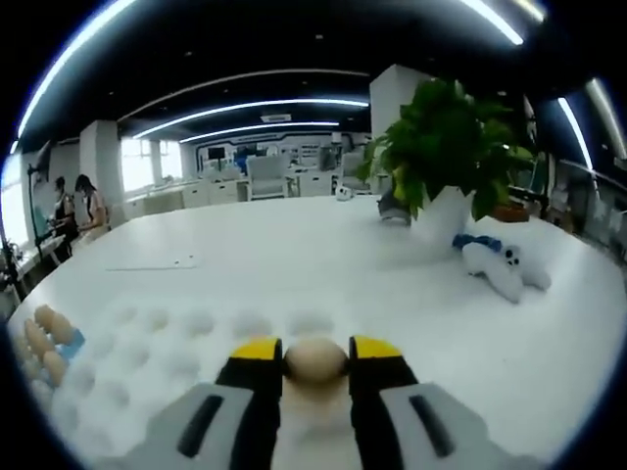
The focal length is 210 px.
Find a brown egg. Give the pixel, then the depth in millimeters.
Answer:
(315, 362), 89 millimeters

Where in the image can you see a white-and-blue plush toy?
[505,266]

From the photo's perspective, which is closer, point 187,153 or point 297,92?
point 297,92

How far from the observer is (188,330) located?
0.158 metres

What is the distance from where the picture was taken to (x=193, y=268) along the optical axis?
12.43 inches

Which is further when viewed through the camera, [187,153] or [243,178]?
[187,153]

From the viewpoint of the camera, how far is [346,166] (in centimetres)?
238.5

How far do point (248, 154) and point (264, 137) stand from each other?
3.776 ft

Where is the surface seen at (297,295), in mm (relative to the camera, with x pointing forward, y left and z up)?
(252, 24, -67)

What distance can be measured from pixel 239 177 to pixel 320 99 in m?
3.182

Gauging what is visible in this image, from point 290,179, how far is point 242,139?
4.314m

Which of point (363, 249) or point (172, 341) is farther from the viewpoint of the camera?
point (363, 249)

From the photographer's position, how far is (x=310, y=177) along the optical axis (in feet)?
7.817

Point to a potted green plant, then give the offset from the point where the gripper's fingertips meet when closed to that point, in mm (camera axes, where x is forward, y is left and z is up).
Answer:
[446, 147], offset (120, -190, 203)

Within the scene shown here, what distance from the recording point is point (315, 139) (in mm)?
5727

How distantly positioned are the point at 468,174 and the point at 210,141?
7.020m

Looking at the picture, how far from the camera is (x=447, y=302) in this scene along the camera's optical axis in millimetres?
217

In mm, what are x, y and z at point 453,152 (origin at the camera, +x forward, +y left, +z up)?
(248, -215, 142)

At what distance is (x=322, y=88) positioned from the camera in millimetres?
3523

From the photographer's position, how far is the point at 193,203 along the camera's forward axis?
2.247 metres

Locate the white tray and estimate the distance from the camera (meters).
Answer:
[196,333], 0.156 meters
